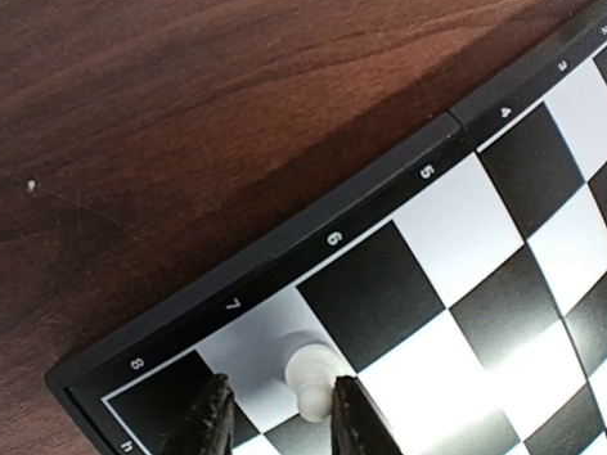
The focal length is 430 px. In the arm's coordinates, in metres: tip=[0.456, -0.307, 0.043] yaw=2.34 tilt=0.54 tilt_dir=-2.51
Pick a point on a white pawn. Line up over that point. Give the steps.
White pawn: at (314, 366)
Where the gripper would land: (278, 374)
Error right in the image ≈ 0.009 m
Error up in the image ≈ 0.002 m
Image right, in the arm's axes = (cos(yaw), sin(yaw)) = (cos(2.34), sin(2.34)) = (-0.696, 0.718)
Image up, in the arm's axes = (-sin(yaw), cos(yaw)) = (-0.718, -0.696)
Move = error right × image right + error up × image up = 0.009 × (-0.696, 0.718) + 0.002 × (-0.718, -0.696) = (-0.008, 0.005) m
New position = tip + move = (0.456, -0.307) + (-0.008, 0.005) = (0.448, -0.302) m
Distance to move = √((-0.008)² + 0.005²) = 0.009 m
Lined up before moving (within 0.02 m)? 0.009 < 0.02, so yes
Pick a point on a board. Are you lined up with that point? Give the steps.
Board: at (489, 274)
Where the gripper would land: (278, 374)
Error right in the image ≈ 0.062 m
Error up in the image ≈ 0.025 m
Image right, in the arm's axes = (cos(yaw), sin(yaw)) = (cos(2.34), sin(2.34)) = (-0.696, 0.718)
Image up, in the arm's axes = (-sin(yaw), cos(yaw)) = (-0.718, -0.696)
Move = error right × image right + error up × image up = 0.062 × (-0.696, 0.718) + 0.025 × (-0.718, -0.696) = (-0.061, 0.027) m
New position = tip + move = (0.456, -0.307) + (-0.061, 0.027) = (0.395, -0.280) m
Distance to move = √((-0.061)² + 0.027²) = 0.067 m
Lined up (within 0.02 m)? 0.067 ≥ 0.02, so no
